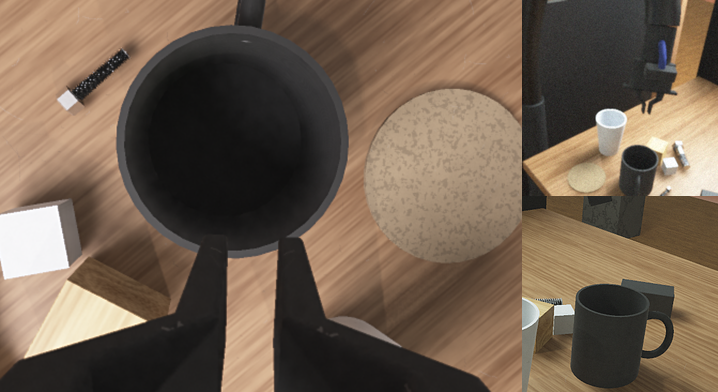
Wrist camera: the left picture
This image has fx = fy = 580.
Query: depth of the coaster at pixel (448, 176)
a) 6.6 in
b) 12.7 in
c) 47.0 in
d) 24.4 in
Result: b) 12.7 in
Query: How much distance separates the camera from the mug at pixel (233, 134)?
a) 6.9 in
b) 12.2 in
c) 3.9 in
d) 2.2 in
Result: b) 12.2 in
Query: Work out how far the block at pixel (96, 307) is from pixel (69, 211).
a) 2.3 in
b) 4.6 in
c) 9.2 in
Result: a) 2.3 in
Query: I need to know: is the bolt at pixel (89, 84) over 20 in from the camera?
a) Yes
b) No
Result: b) No
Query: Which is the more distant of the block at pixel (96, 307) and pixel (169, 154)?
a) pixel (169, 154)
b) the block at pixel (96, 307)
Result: a) pixel (169, 154)
